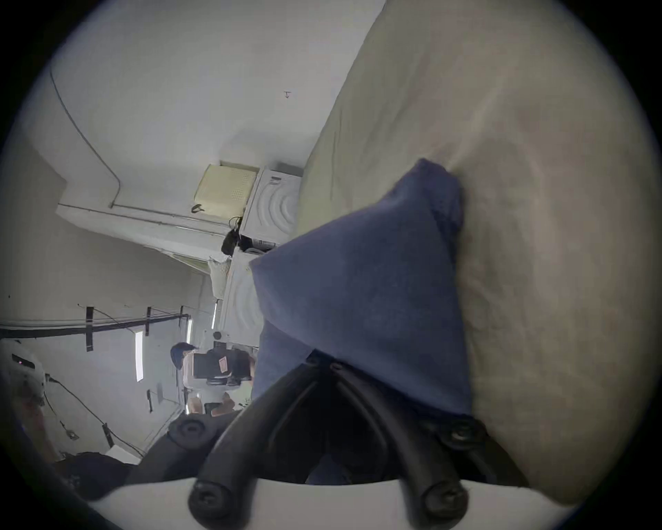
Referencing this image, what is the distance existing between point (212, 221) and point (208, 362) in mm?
2156

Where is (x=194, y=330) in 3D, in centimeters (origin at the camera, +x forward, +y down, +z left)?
(626.7, 257.1, 542.2)

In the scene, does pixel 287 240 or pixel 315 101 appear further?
pixel 287 240

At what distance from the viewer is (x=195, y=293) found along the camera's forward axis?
22.633 ft

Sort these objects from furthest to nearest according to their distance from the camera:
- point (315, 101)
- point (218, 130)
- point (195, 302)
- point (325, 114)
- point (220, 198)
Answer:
1. point (195, 302)
2. point (220, 198)
3. point (218, 130)
4. point (325, 114)
5. point (315, 101)

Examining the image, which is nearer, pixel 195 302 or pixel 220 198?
pixel 220 198

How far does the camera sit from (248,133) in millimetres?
1078

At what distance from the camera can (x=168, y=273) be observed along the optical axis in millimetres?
5332

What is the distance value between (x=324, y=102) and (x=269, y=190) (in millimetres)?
693

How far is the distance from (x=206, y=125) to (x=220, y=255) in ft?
4.768

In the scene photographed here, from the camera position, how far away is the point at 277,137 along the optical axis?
44.36 inches

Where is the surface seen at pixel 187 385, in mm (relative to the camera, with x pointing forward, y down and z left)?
(207, 182, 219)

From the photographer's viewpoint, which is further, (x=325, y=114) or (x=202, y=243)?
(x=202, y=243)

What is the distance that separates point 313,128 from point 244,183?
703 millimetres

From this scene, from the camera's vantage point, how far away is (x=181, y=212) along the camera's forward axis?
5.908 ft

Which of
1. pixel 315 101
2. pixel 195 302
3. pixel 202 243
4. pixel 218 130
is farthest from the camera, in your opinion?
pixel 195 302

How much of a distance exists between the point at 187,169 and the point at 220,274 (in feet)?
3.948

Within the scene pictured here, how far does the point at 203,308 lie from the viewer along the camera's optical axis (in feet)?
22.656

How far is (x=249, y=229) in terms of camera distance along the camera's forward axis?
1.170m

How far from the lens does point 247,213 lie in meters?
1.185

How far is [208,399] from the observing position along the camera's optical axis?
225 millimetres

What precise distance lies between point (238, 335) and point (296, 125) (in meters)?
1.330

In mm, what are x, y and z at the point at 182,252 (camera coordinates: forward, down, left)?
(2263, -180, 2102)
